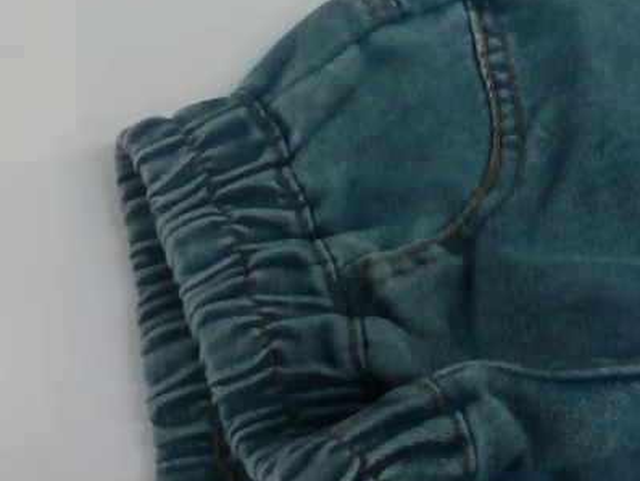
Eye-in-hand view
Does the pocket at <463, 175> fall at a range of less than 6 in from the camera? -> No
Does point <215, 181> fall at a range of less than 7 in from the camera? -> No
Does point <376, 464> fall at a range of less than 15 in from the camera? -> Yes
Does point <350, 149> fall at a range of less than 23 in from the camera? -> Yes
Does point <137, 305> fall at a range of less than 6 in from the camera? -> No
